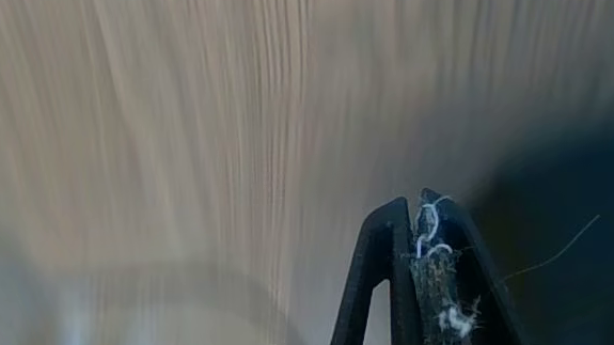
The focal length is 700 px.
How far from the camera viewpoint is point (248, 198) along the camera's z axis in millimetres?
593

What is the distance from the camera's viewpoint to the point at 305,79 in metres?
0.48

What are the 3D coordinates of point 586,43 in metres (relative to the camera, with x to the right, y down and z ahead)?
(0.177, -0.081, 0.440)

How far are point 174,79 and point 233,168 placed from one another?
0.342ft

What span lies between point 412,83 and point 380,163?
9.2 centimetres

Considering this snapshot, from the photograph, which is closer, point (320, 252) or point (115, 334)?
point (320, 252)

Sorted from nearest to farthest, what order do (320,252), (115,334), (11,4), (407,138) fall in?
1. (11,4)
2. (407,138)
3. (320,252)
4. (115,334)

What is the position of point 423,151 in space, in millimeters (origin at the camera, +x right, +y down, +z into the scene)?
(90, -15, 535)

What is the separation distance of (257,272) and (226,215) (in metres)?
0.11

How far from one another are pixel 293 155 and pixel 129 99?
0.12 m

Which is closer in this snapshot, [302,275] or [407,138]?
[407,138]

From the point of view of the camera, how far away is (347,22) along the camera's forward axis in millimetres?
434

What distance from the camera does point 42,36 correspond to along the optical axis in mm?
451

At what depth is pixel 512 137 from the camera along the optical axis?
0.52 meters

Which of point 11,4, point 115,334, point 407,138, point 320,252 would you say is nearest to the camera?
point 11,4

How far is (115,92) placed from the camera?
19.36 inches

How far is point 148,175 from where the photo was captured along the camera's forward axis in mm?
570

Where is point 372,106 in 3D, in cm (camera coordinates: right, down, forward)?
(4.6, -4.5, 49.4)

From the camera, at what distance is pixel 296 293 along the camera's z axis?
735 millimetres

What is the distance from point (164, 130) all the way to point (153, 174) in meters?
0.06

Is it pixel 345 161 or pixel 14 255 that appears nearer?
pixel 345 161

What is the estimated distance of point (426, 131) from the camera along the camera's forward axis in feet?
1.69

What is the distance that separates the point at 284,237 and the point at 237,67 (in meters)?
0.22
